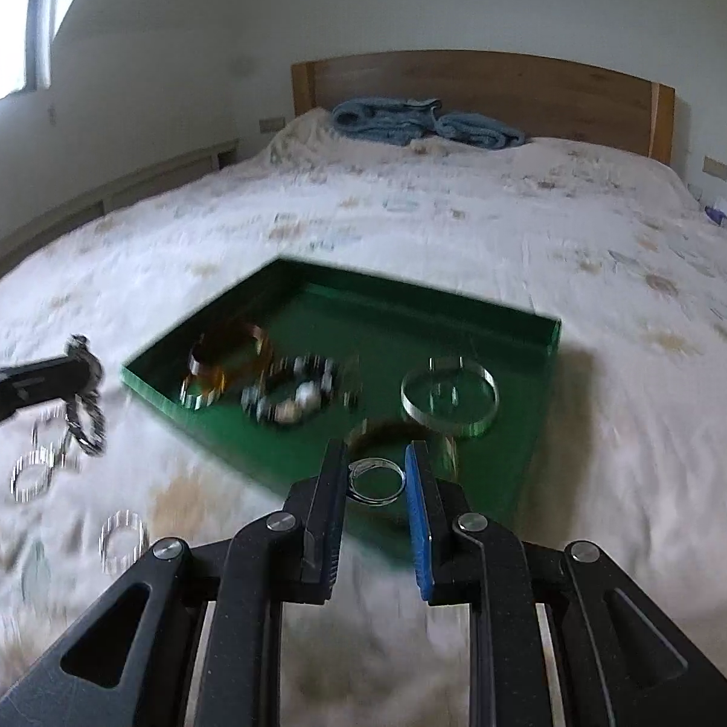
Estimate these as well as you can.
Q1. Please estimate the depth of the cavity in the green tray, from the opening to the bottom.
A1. 0.03 m

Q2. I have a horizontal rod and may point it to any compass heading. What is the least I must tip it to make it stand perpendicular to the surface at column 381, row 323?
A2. 87 degrees

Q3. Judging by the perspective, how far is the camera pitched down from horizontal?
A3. 39 degrees

